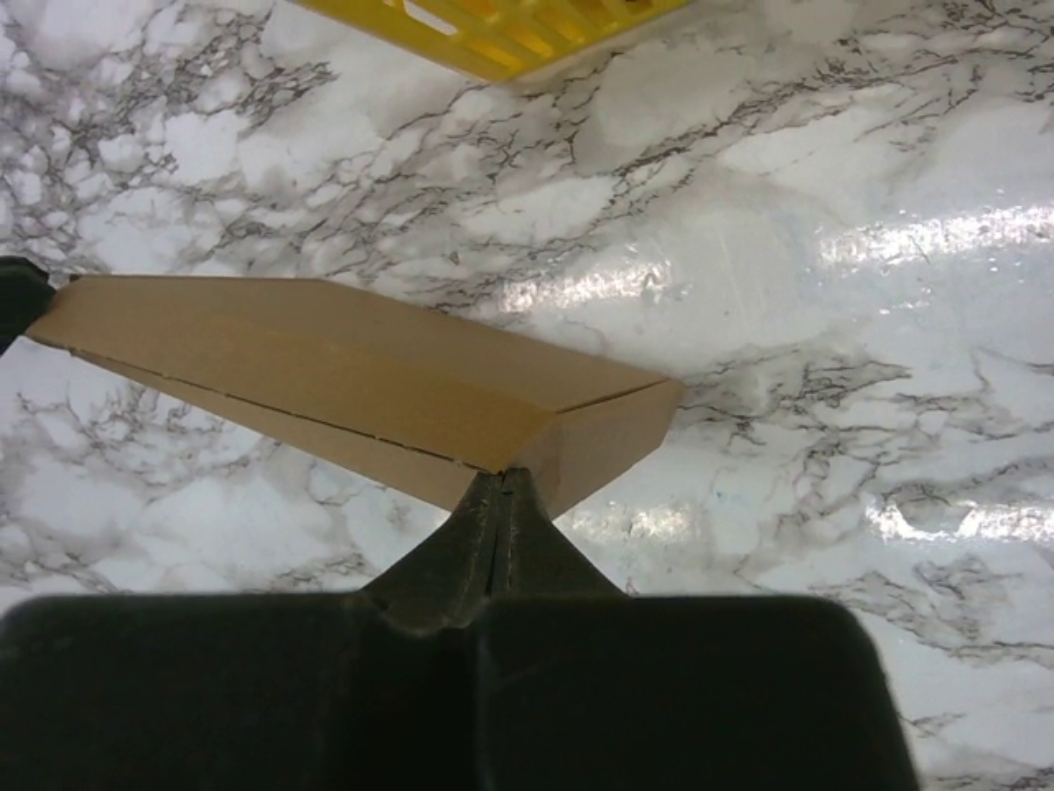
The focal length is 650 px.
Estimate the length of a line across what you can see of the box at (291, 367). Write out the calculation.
Real span ≈ 21.2 cm
Endpoints: (53, 300), (633, 464)
Span in pixels = √((633 - 53)² + (464 - 300)²) = 603 px
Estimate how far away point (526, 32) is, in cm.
25.3
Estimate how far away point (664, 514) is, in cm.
29.8
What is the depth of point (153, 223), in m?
0.395
